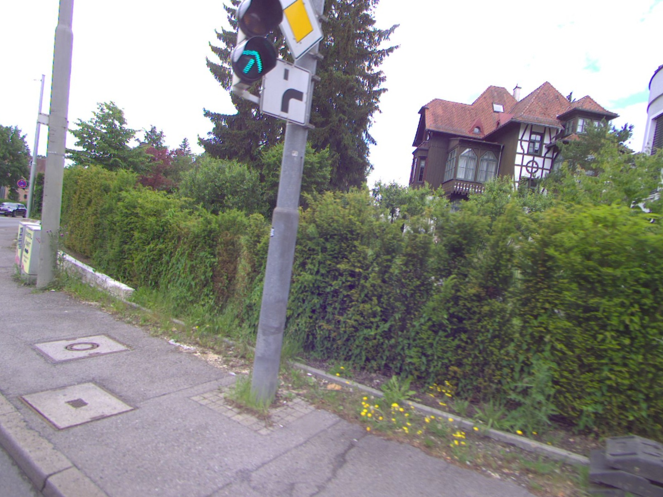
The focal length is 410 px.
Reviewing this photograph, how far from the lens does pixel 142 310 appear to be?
22.0ft

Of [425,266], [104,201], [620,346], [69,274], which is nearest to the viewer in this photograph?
[620,346]

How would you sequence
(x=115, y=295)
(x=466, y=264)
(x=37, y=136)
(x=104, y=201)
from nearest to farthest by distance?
(x=466, y=264)
(x=115, y=295)
(x=104, y=201)
(x=37, y=136)

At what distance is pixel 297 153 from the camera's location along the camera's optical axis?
3.37 meters

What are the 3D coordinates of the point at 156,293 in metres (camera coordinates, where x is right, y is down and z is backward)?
(-2.98, 0.74, -7.09)

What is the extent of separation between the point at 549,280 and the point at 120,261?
7.87m

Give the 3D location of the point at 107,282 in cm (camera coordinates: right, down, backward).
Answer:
(-429, 64, -798)

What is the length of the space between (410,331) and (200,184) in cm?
1687

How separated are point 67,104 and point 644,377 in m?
9.21

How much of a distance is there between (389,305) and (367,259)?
572 millimetres

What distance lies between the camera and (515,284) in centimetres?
380

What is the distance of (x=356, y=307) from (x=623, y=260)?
2.56 m

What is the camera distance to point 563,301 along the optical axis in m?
3.50

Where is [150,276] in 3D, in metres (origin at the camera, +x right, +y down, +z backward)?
(-3.29, 0.49, -7.55)

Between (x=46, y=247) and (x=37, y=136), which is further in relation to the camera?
(x=37, y=136)

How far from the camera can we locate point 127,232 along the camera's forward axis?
8406 mm

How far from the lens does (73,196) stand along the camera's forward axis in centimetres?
1150

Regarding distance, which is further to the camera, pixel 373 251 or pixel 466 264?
pixel 373 251

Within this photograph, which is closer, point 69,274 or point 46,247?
point 46,247

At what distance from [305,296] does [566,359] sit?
286cm

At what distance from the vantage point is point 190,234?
7.02m

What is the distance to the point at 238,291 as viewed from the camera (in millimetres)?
5729

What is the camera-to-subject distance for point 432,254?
4476 mm
